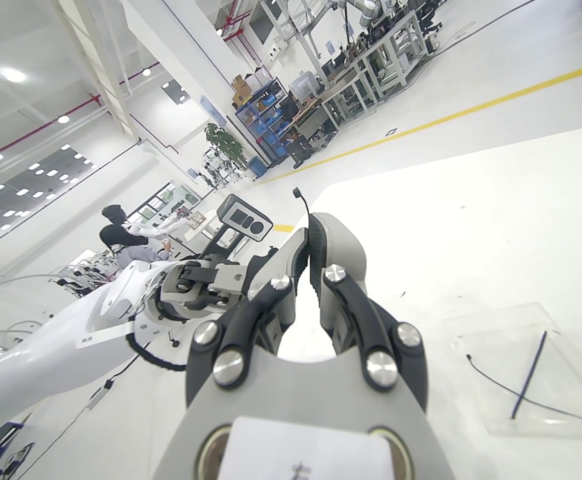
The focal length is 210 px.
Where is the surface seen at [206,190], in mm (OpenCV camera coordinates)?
(-3072, -1038, 6095)

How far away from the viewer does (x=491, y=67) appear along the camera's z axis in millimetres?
2164

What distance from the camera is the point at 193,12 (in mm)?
3470

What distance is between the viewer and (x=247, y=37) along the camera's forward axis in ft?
18.112

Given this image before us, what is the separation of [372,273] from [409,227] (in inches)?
5.07

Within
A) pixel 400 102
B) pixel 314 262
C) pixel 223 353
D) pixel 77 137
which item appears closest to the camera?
pixel 223 353

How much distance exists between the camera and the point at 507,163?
1.264ft

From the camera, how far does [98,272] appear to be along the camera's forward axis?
399.4 cm

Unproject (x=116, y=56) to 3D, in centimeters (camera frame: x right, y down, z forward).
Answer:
(-410.7, -359.8, 432.6)

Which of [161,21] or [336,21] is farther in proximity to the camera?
[336,21]

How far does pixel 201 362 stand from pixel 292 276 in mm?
45

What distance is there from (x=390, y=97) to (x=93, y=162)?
729.5 centimetres

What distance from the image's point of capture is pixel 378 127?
302.1 cm

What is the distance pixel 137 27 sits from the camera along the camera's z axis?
3.337 m

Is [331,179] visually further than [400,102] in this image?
No

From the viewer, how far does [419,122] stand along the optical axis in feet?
7.840

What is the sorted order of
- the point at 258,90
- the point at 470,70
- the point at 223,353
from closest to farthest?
the point at 223,353 → the point at 470,70 → the point at 258,90

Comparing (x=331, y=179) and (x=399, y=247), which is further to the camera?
(x=331, y=179)

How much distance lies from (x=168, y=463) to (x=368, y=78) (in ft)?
15.815

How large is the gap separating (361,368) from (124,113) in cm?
743.3

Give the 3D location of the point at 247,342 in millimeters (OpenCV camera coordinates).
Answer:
(-20, 39, 66)

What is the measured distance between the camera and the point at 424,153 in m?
1.928

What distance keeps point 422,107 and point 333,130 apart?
199.4 centimetres
